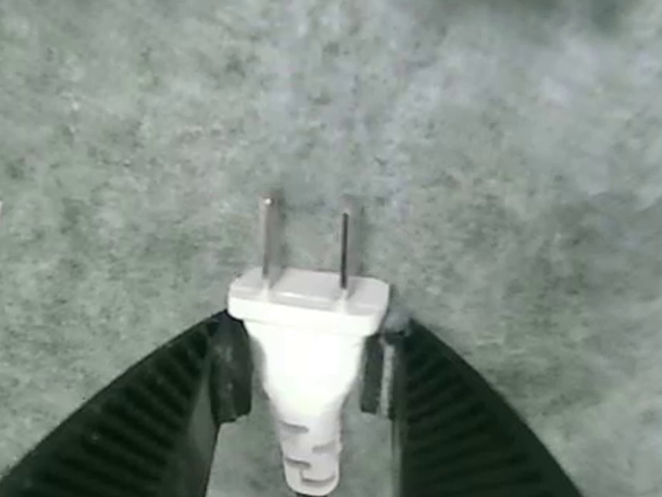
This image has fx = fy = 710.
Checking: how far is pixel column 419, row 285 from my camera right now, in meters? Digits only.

0.121

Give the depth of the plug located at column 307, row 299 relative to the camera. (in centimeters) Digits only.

11.0

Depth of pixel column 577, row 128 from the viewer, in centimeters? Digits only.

10.7

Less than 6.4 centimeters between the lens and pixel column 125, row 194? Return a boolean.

False

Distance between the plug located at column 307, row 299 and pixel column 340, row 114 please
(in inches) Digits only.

1.1

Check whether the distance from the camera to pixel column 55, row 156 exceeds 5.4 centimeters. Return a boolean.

True

